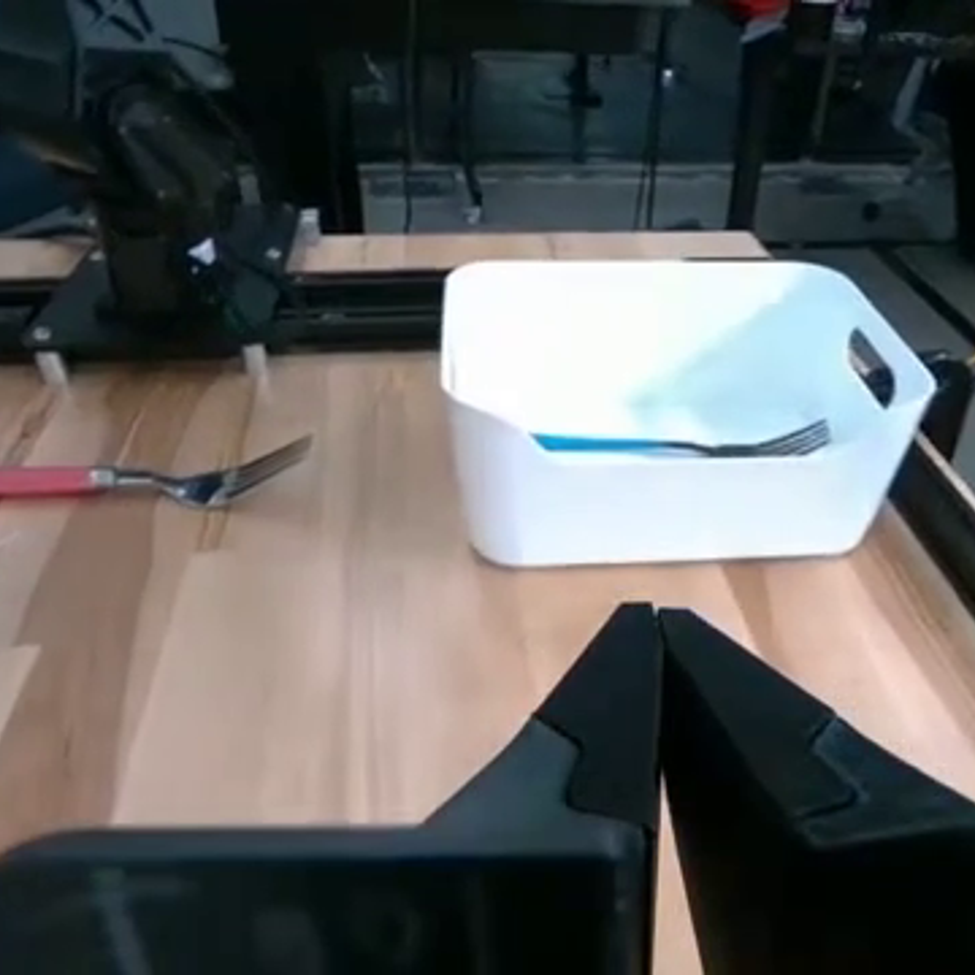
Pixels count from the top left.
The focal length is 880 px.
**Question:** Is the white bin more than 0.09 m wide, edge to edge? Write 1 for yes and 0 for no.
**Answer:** 1

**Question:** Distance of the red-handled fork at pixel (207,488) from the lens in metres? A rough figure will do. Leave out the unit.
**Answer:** 0.40

